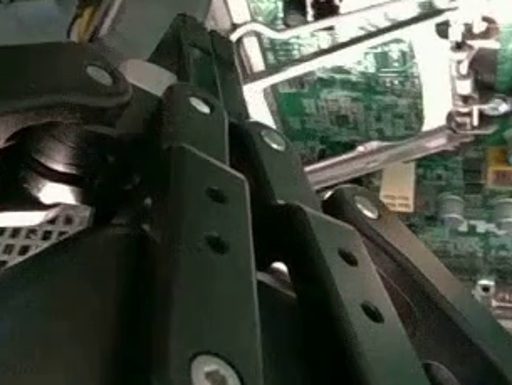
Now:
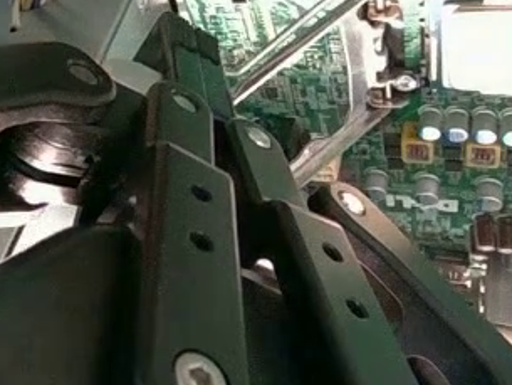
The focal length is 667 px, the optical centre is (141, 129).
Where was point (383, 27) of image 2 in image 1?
[475, 49]
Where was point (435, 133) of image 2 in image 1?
out of view
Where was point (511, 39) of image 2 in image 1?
out of view
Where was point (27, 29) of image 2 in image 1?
hidden
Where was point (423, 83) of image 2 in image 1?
out of view
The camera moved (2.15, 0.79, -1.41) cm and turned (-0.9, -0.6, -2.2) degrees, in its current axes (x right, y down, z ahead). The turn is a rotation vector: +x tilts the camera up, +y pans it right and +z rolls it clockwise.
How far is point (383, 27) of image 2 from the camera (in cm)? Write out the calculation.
In image 1: (475, 49)
Lens distortion: small
Corrected for the turn = (475, 49) rotated by (0.9, 0.6, 2.2) degrees = (487, 51)
Parallax in x = 487 − 383 = 104 px
Pixels from centre = 487 − 141 = 346 px
Depth = (focal length × move right − pixels from centre × move ahead) ÷ parallax = (667 × 2.15 − 346 × (-1.41)) ÷ 104 = (1434.05 − (-487.86)) ÷ 104 = 1921.91 ÷ 104 = 18.5 cm
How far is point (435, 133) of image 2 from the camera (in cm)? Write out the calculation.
In image 1: out of view, so can't triangulate
Depth by eye ≈ 19.6 cm
